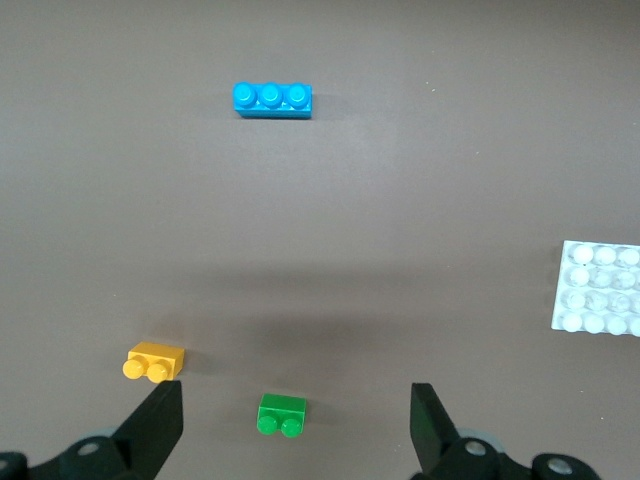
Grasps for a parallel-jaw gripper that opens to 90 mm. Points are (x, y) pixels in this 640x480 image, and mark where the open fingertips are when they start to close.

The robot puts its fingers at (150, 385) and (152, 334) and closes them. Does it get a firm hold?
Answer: Yes

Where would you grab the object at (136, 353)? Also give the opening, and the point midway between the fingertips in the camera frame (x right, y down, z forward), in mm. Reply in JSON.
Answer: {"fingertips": [[127, 347], [183, 373]], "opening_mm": 82, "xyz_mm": [-229, 158, 526]}

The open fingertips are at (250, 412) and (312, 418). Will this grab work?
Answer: Yes

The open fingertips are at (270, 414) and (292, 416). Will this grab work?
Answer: No

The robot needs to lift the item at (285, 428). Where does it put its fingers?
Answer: [[278, 434], [286, 392]]

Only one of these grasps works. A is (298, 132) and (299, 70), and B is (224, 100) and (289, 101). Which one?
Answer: A

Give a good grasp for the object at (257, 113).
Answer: [[273, 79], [273, 122]]

